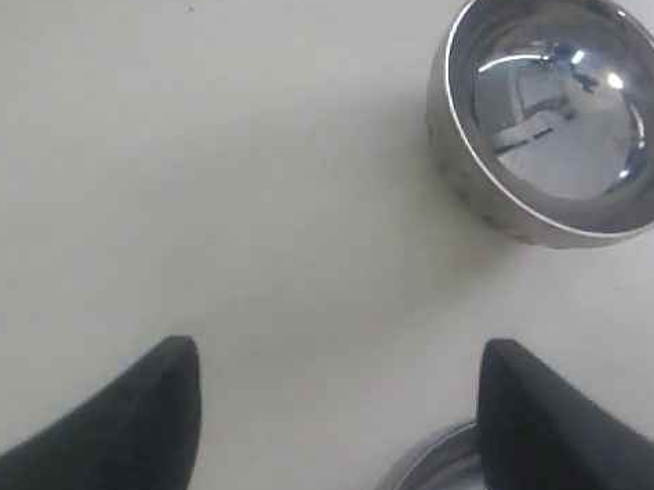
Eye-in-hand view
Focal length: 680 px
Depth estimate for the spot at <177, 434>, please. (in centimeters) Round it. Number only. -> 10
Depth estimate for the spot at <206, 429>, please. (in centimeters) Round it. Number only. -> 28
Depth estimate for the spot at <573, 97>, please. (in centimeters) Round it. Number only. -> 35
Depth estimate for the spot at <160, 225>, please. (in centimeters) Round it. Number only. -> 31
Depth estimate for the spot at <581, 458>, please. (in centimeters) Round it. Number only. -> 8
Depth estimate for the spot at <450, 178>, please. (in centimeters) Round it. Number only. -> 34
